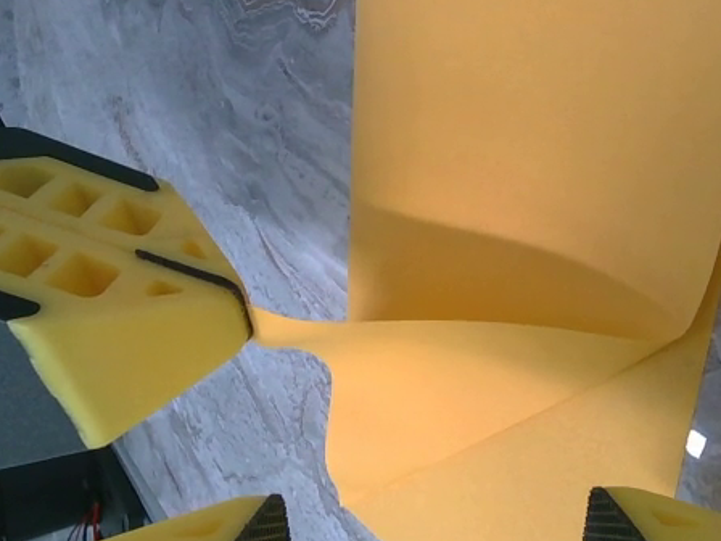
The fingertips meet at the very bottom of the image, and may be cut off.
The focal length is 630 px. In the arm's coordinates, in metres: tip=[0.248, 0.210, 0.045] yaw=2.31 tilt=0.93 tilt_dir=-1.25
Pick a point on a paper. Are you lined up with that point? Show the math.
Paper: pixel (562, 52)
Going straight down, the gripper lands at: (583, 460)
Gap right in the picture ≈ -0.003 m
Gap up in the picture ≈ 0.073 m
Picture right, in the arm's axes = (cos(yaw), sin(yaw)) = (cos(2.31), sin(2.31)) = (-0.674, 0.739)
Picture up, in the arm's axes = (-sin(yaw), cos(yaw)) = (-0.739, -0.674)
Move = gap right · picture right + gap up · picture up = -0.003 · (-0.674, 0.739) + 0.073 · (-0.739, -0.674) = (-0.052, -0.051) m
New position = tip + move = (0.248, 0.210) + (-0.052, -0.051) = (0.196, 0.159) m
Length of the move = √((-0.052)² + (-0.051)²) = 0.073 m
Lined up (within 0.02 m)? 0.073 ≥ 0.02, so no
